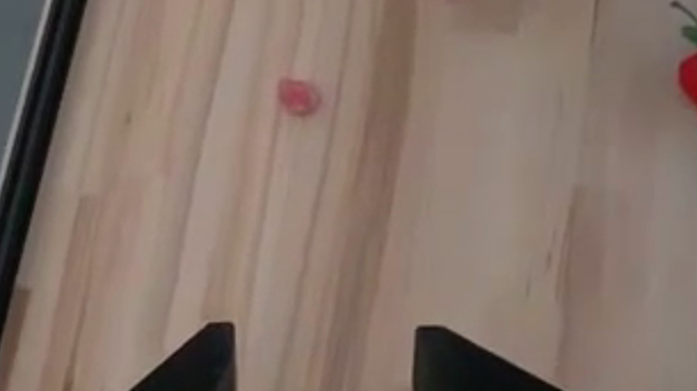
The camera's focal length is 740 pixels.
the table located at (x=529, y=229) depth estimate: 48.0 cm
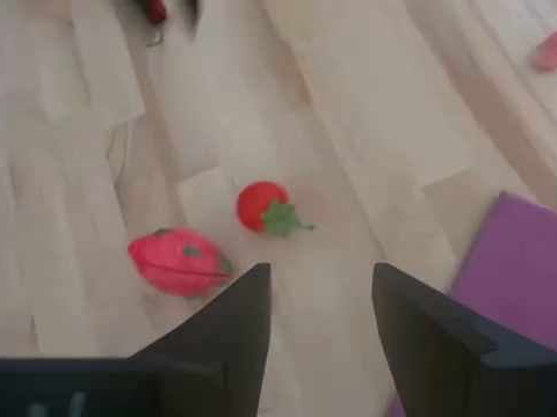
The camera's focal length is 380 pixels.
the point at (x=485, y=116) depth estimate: 29.0 cm
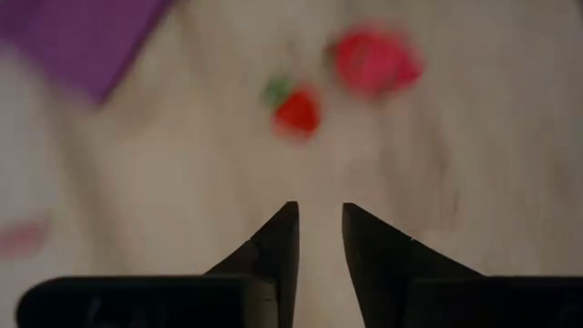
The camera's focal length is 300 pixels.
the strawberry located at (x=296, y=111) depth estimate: 22.8 cm
